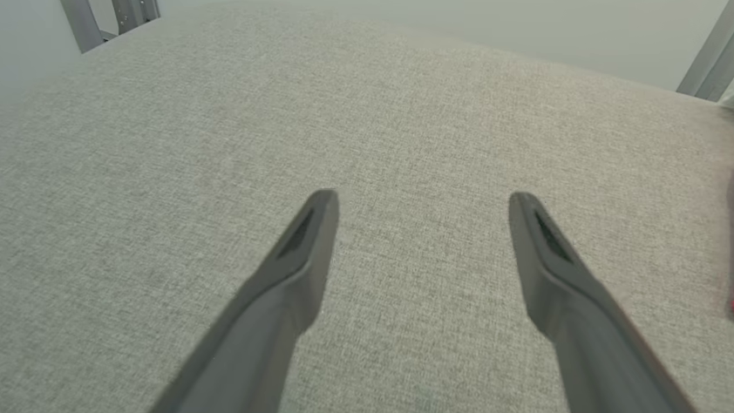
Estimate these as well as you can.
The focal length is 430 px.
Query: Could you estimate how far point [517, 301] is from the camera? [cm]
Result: 18.6 cm
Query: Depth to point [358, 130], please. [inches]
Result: 10.4 in
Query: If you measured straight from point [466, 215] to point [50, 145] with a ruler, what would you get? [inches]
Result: 9.2 in
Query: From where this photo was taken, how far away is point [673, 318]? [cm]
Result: 18.3 cm
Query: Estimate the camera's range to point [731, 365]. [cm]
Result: 16.9 cm
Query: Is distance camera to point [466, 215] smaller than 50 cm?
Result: yes
